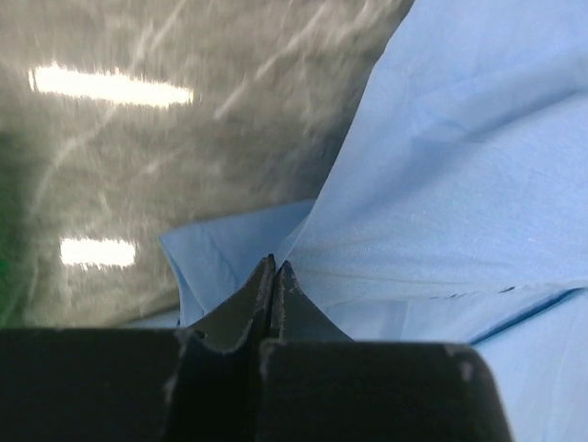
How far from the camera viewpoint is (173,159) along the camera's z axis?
0.621 ft

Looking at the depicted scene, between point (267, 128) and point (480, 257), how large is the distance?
148 millimetres

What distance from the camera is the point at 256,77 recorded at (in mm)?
191

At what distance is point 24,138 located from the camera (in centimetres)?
16.9

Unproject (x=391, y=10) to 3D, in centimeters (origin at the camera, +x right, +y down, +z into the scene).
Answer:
(5.3, -11.5, 20.3)

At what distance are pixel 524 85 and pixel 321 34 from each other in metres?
0.126

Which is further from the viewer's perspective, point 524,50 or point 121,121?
point 524,50

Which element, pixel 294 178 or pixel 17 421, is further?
pixel 294 178

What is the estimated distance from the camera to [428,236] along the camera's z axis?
211mm

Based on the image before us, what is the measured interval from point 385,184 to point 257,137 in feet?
0.242

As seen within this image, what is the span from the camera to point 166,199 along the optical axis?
193 mm

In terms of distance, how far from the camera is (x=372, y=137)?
20.3 cm

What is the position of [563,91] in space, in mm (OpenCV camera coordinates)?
(165, -79, 226)

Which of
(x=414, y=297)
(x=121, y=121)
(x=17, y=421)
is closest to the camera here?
(x=17, y=421)

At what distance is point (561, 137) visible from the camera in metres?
0.223

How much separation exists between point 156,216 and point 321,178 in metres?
0.092

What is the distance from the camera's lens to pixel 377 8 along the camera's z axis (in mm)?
201

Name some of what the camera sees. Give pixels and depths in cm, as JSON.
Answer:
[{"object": "cloth", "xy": [465, 182], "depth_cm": 21.3}]
